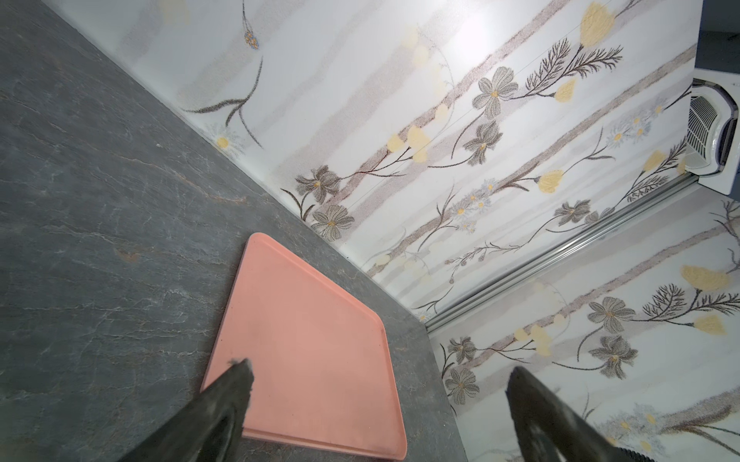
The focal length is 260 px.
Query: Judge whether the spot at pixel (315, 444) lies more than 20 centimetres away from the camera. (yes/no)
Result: yes
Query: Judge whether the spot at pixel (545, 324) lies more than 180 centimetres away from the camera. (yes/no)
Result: no
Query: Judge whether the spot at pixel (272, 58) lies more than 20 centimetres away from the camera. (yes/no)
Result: yes
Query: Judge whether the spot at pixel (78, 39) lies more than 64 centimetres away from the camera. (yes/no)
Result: no
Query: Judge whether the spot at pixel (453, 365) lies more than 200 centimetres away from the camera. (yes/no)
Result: no
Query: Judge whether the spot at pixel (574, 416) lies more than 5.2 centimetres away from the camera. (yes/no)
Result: yes
